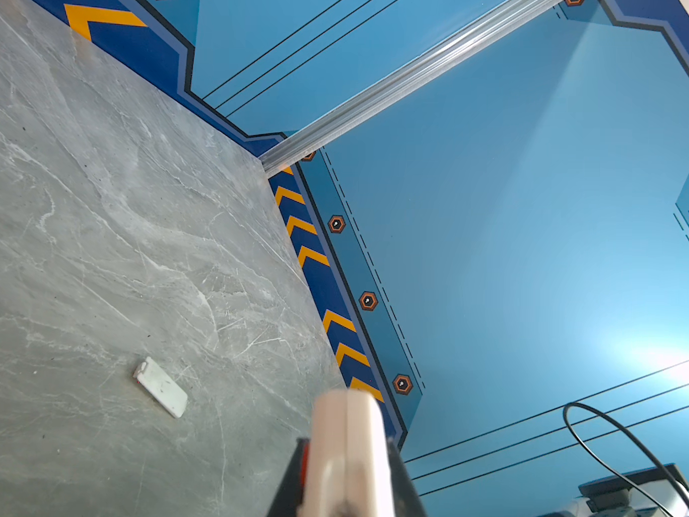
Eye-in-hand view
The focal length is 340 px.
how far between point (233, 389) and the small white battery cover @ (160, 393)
About 11.2 centimetres.

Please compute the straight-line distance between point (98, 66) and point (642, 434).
About 107.3 centimetres.

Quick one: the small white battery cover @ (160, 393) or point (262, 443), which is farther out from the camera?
Point (262, 443).

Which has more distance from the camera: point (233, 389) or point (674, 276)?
Point (674, 276).

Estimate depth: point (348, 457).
About 6.4 centimetres.

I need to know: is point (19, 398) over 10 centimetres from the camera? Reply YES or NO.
YES.

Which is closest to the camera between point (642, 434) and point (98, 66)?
Point (98, 66).

